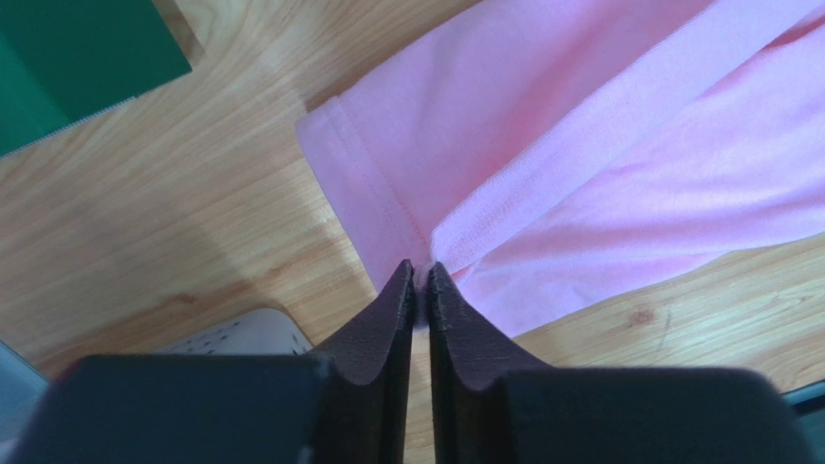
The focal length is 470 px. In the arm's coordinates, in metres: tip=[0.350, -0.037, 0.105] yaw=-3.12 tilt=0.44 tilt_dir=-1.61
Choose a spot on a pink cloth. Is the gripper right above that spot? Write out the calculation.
Pink cloth: at (700, 153)
Going straight down, the gripper lands at: (418, 189)
Gap right in the picture ≈ 0.141 m
Gap up in the picture ≈ 0.012 m
Picture right, in the arm's axes = (cos(yaw), sin(yaw)) = (cos(-3.12), sin(-3.12)) = (-1.000, -0.022)
Picture up, in the arm's axes = (-sin(yaw), cos(yaw)) = (0.022, -1.000)
Move = gap right * picture right + gap up * picture up = 0.141 * (-1.000, -0.022) + 0.012 * (0.022, -1.000) = (-0.141, -0.015) m
New position = tip + move = (0.350, -0.037) + (-0.141, -0.015) = (0.209, -0.052) m
Length of the move = sqrt((-0.141)^2 + (-0.015)^2) = 0.142 m
Lined up (within 0.02 m)? 0.142 >= 0.02, so no
